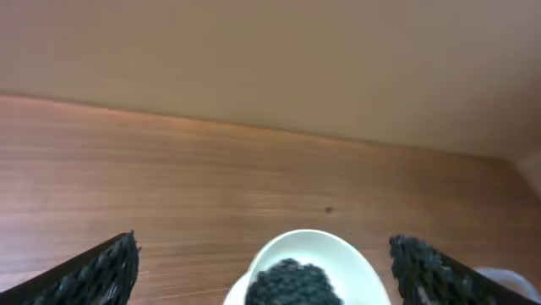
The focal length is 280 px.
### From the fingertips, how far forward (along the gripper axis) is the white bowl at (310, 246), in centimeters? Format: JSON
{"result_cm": 16.8}

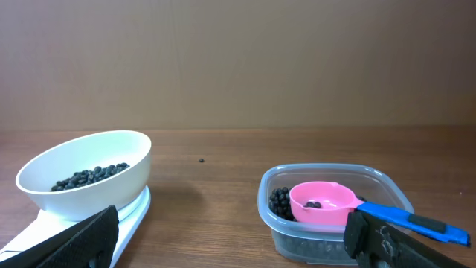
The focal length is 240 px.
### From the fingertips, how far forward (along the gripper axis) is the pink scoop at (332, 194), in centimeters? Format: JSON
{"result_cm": 17.4}

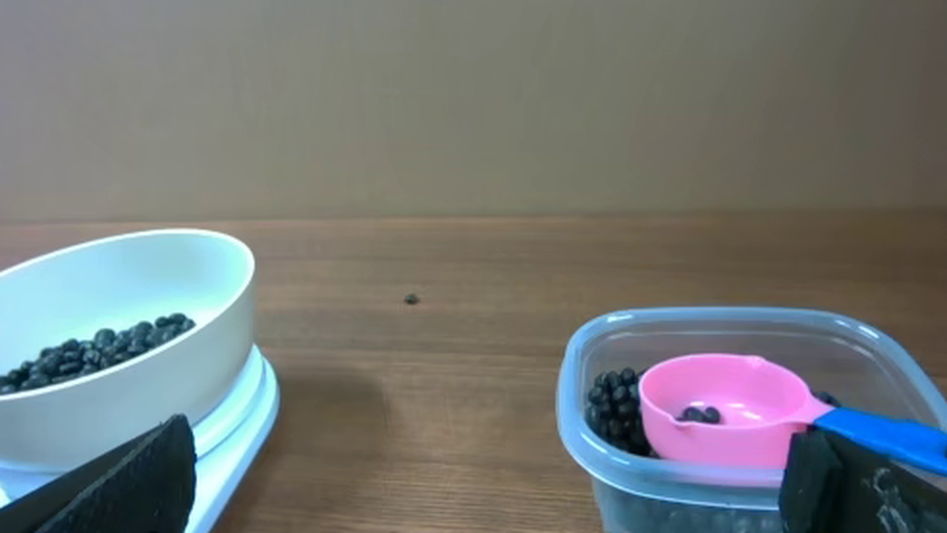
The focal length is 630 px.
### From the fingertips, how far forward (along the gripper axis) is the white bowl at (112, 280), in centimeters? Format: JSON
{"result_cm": 27.6}

